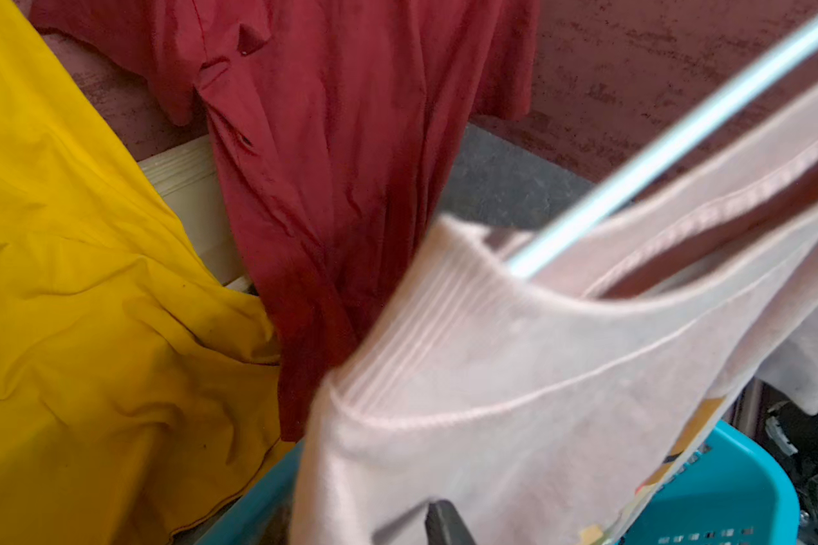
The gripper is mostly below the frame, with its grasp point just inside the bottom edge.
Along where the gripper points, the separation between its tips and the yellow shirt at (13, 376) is 19.8 centimeters.
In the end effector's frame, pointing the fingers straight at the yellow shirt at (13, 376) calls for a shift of 26.3 centimeters left and 12.1 centimeters down.
